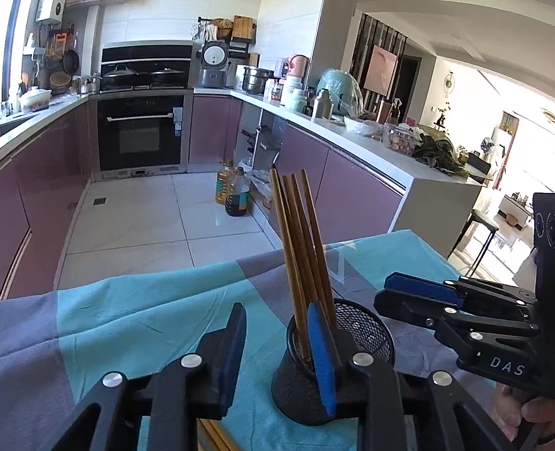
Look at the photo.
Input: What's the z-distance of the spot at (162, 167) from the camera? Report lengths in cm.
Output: 218.5 cm.
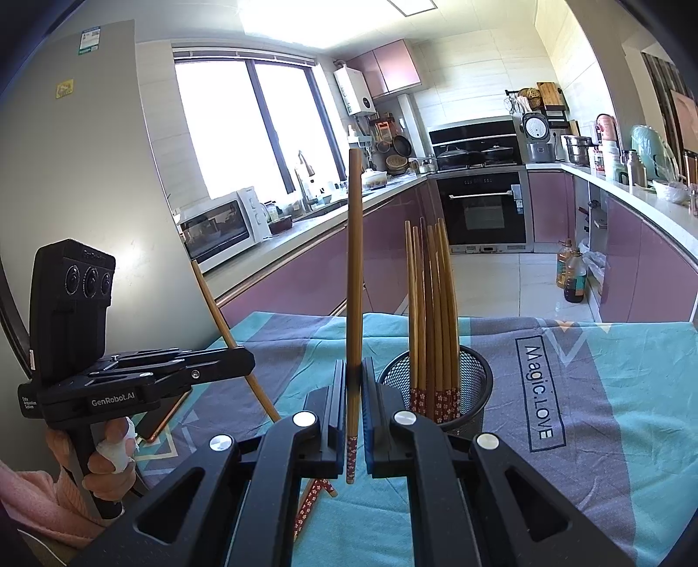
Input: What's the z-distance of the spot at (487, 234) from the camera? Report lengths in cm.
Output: 212.4 cm.
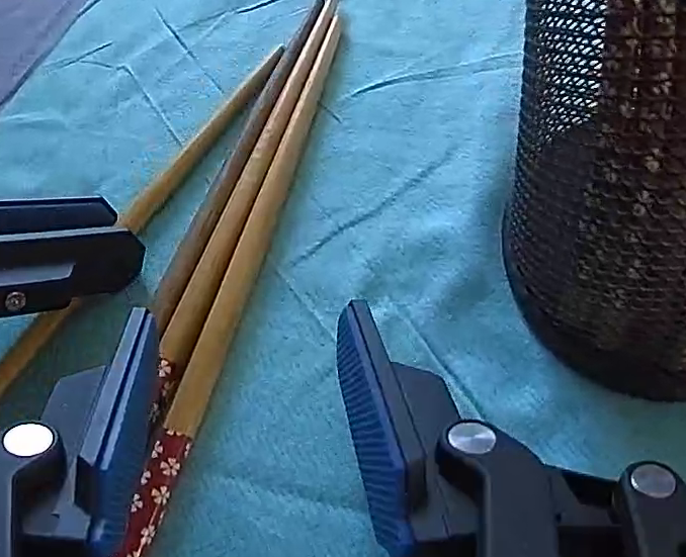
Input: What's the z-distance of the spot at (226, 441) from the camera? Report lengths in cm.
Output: 13.0 cm.
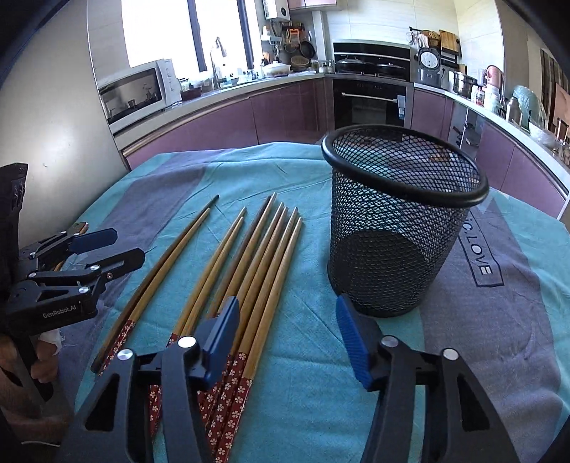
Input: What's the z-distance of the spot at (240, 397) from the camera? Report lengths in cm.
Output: 10.1 cm.
